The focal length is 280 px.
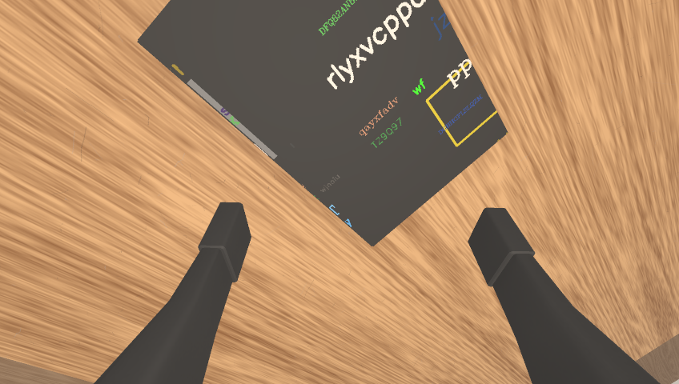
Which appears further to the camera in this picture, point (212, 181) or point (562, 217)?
point (562, 217)

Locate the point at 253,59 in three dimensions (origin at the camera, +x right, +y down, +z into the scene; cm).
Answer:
(-4.2, -6.4, 13.3)

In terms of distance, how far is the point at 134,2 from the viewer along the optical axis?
133 millimetres

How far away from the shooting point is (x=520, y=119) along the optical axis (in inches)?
8.13

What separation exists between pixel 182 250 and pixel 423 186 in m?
0.175

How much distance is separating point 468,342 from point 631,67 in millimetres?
301

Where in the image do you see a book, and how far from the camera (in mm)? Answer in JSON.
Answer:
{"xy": [338, 94], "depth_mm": 149}

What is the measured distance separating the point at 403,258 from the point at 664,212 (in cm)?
29.6

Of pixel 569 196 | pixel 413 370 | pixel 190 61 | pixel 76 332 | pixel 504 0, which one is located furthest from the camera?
pixel 413 370

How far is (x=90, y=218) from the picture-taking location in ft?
0.566

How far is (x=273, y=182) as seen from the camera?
18.7 centimetres

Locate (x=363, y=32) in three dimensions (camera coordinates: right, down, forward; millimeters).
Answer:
(12, -80, 138)

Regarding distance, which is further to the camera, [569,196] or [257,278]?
[569,196]

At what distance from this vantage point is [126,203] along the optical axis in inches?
6.82

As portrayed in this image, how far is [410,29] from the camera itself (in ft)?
0.466

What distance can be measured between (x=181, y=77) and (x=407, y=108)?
11.8 centimetres

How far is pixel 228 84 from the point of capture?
0.445ft

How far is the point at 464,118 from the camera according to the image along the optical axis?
17.0 cm
